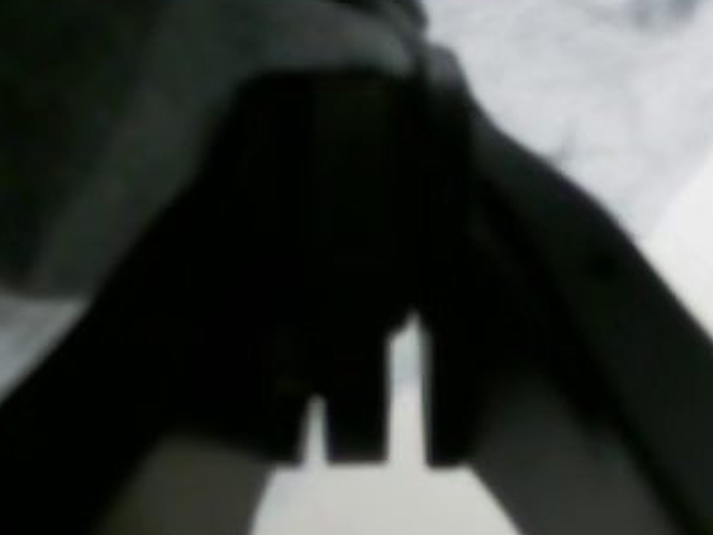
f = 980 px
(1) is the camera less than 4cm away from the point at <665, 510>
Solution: no
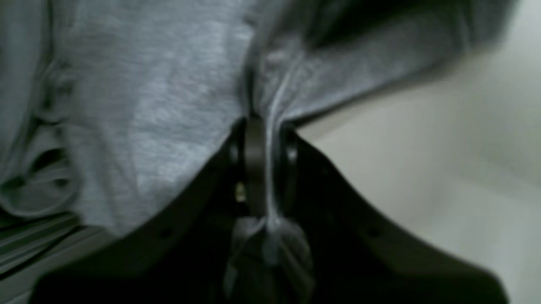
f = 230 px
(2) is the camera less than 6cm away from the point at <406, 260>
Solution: yes
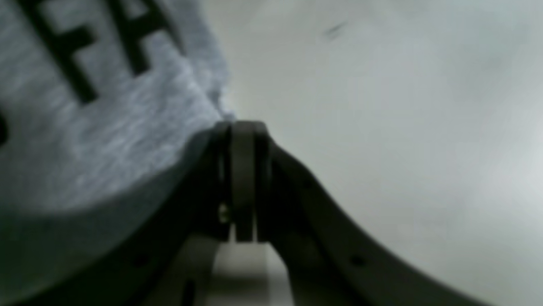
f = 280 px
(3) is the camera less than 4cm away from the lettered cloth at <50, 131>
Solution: no
